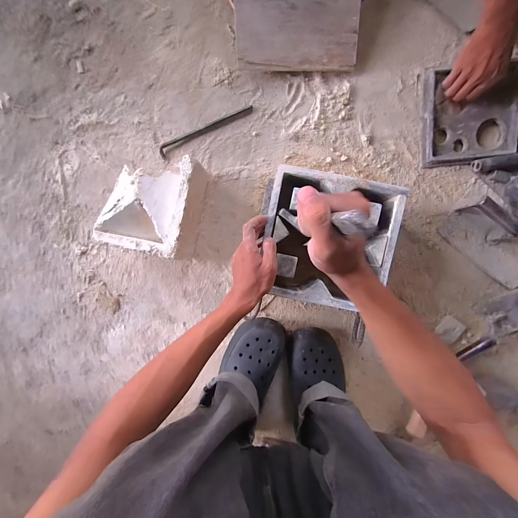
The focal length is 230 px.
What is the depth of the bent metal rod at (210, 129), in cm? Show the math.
Edge pixels: (159, 155), (251, 105)
Physical span ≈ 23.2 cm
Span in the image = √((251 - 159)² + (155 - 105)²) = 105 px
Depth = focal length × physical span / span in the image = 230 × 23.2 / 105 = 50.8 cm
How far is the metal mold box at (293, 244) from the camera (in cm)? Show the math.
Edge pixels: (261, 212), (398, 239)
Physical span ≈ 26.2 cm
Span in the image = √((398 - 261)² + (239 - 212)²) = 140 px
Depth = focal length × physical span / span in the image = 230 × 26.2 / 140 = 43.0 cm
